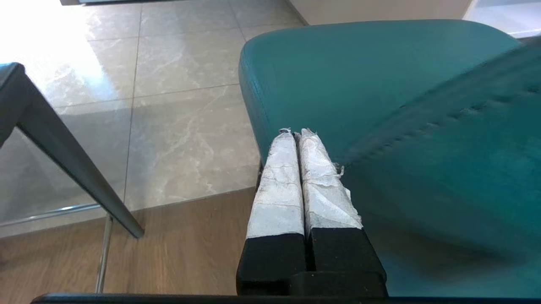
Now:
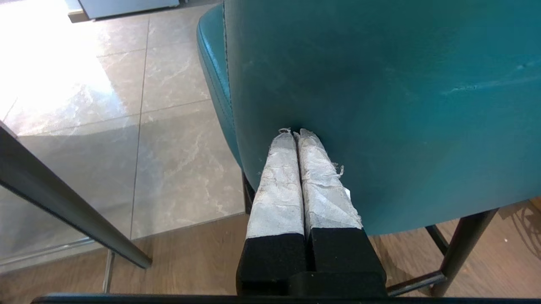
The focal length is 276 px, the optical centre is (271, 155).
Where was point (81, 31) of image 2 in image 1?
[71, 14]
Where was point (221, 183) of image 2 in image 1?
[211, 165]
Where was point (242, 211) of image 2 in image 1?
[230, 190]
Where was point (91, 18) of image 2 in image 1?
[82, 2]
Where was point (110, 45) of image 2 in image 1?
[101, 31]
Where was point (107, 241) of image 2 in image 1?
[109, 204]
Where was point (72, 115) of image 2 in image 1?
[62, 95]
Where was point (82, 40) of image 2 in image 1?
[72, 23]
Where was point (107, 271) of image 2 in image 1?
[101, 240]
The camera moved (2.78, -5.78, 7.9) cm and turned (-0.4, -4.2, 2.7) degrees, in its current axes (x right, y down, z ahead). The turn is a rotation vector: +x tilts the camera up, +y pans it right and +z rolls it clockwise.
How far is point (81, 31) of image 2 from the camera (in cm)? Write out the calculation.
In image 1: (71, 14)
Lens distortion: small
With the camera's turn undone = (71, 14) rotated by (0.4, 4.2, -2.7) degrees = (94, 27)
Disparity in x = 94 - 81 = 13 px
Pixels from centre = 94 - 271 = -177 px
Depth = (focal length × move right - pixels from centre × move ahead) / disparity = (276 × 2.78 - (-177) × 7.9) / 13 = (767.28 - (-1398.3)) / 13 = 2165.58 / 13 = 166.6 cm
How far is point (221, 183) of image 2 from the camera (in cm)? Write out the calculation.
In image 1: (211, 165)
Lens distortion: small
With the camera's turn undone = (211, 165) rotated by (0.4, 4.2, -2.7) degrees = (232, 165)
Disparity in y = 165 - 183 = -18 px
Pixels from centre = 165 - 155 = 10 px
Depth = (focal length × move down - pixels from centre × move ahead) / disparity = (276 × (-5.78) - 10 × 7.9) / (-18) = (-1595.28 - 79) / (-18) = -1674.28 / (-18) = 93.0 cm
